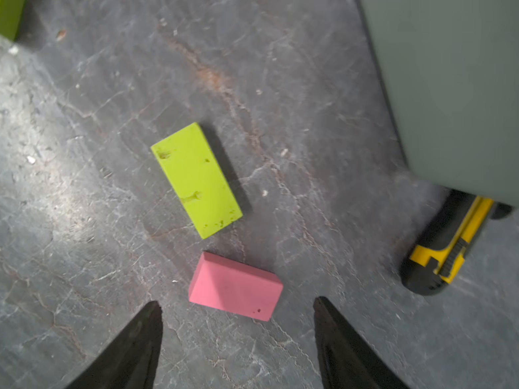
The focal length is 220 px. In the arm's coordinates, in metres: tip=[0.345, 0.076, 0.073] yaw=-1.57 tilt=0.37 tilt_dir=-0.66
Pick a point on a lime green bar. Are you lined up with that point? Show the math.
Lime green bar: at (183, 153)
Going straight down, the gripper lands at: (218, 262)
Offset right in the picture ≈ -0.019 m
Offset up in the picture ≈ 0.065 m
Picture right, in the arm's axes = (cos(yaw), sin(yaw)) = (cos(-1.57), sin(-1.57)) = (0.001, -1.000)
Picture up, in the arm's axes = (-sin(yaw), cos(yaw)) = (1.000, 0.001)
Move = offset right × picture right + offset up × picture up = -0.019 × (0.001, -1.000) + 0.065 × (1.000, 0.001) = (0.065, 0.019) m
Target = tip + move = (0.345, 0.076) + (0.065, 0.019) = (0.410, 0.095) m
Distance to move = √(0.065² + 0.019²) = 0.068 m
Lined up (within 0.02 m)? 0.068 ≥ 0.02, so no
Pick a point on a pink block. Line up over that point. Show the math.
Pink block: at (232, 287)
Going straight down, the gripper lands at: (218, 262)
Offset right in the picture ≈ 0.010 m
Offset up in the picture ≈ -0.017 m
Picture right, in the arm's axes = (cos(yaw), sin(yaw)) = (cos(-1.57), sin(-1.57)) = (0.001, -1.000)
Picture up, in the arm's axes = (-sin(yaw), cos(yaw)) = (1.000, 0.001)
Move = offset right × picture right + offset up × picture up = 0.010 × (0.001, -1.000) + (-0.017) × (1.000, 0.001) = (-0.017, -0.010) m
Target = tip + move = (0.345, 0.076) + (-0.017, -0.010) = (0.328, 0.066) m
Distance to move = √((-0.017)² + (-0.010)²) = 0.01972 m
Lined up to begin with (within 0.02 m)? 0.01972 < 0.02, so yes
